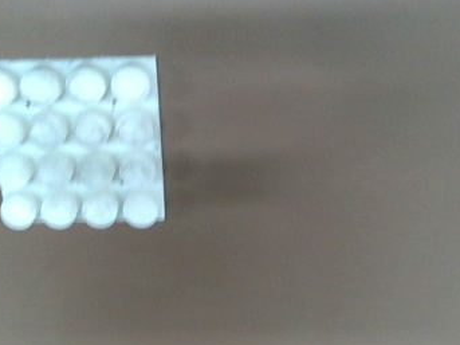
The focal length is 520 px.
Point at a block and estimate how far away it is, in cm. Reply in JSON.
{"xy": [74, 124], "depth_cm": 38.1}
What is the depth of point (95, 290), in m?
0.446
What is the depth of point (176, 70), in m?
0.374
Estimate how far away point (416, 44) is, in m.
0.359
